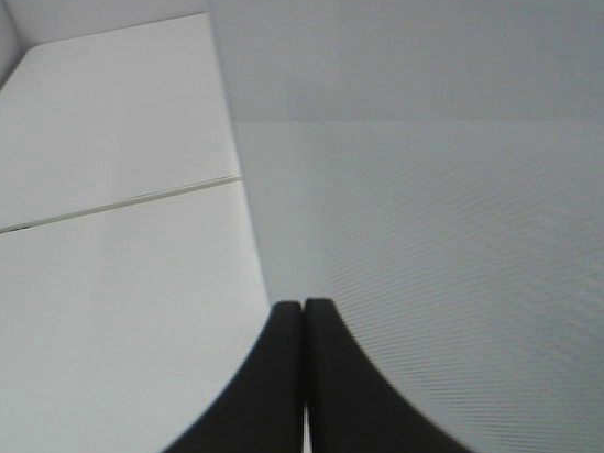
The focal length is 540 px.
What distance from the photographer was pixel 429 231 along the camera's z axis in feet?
0.594

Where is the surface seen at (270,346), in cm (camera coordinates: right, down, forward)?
(-0.6, 2.1, 9.7)

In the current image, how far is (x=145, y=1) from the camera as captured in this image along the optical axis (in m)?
0.999

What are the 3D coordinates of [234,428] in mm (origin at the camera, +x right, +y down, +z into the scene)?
(-9, 27, 74)

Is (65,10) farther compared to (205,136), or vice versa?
(65,10)

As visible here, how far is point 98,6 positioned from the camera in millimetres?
992

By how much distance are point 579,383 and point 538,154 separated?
74mm

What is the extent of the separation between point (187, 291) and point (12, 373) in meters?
0.133

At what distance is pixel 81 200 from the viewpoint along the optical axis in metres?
0.574

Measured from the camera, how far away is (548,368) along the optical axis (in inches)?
6.76

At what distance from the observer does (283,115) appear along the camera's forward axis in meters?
0.214

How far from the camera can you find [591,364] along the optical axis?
6.24 inches

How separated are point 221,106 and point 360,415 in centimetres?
66.6

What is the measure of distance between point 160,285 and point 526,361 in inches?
12.97

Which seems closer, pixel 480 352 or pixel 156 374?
pixel 480 352

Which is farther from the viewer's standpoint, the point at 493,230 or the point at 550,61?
the point at 493,230

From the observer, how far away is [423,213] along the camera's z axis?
0.179 m

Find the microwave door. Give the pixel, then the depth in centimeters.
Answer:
(449, 241), 17.7 centimeters
